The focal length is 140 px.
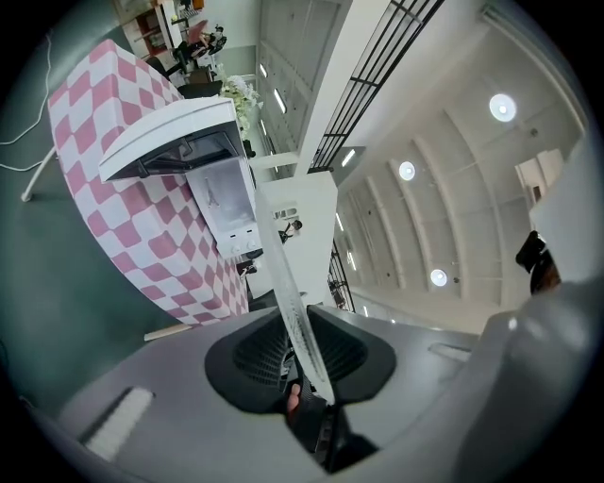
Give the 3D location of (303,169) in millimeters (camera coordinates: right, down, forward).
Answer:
(164, -2064, 3791)

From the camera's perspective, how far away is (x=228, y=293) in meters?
0.63

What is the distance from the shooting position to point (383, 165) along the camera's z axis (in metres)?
4.15

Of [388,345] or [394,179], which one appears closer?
[388,345]

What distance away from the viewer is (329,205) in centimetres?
415.9

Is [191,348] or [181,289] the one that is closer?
[191,348]

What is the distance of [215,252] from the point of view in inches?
24.52

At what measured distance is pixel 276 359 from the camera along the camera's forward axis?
8.8 centimetres

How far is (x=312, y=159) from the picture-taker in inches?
136.69

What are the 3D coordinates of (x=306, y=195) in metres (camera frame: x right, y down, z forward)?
(0.243, -1.315, 3.925)

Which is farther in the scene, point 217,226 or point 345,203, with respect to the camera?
point 345,203

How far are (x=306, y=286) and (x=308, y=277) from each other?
25.8 cm

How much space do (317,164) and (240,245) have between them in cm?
427.7

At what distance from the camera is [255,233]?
64.2cm

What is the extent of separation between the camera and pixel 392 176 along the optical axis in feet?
13.08

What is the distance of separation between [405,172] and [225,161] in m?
4.39

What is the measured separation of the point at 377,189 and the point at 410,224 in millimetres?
1717

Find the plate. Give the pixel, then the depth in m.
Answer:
[302,316], 0.097 m
